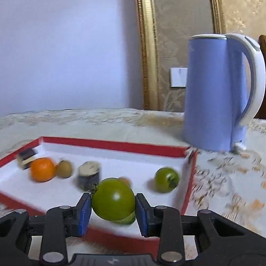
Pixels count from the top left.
- Range to the smaller green tomato at pixel column 167, row 180 in cm?
- 25.1 centimeters
- To pick up the smaller green tomato at pixel column 167, row 180, how wide is it across in cm?
- 3.3 centimeters
- What's the as-the-crow-flies distance from the blue kettle at pixel column 217, row 91 to the smaller green tomato at pixel column 167, row 180 in cm?
- 20.7 centimeters
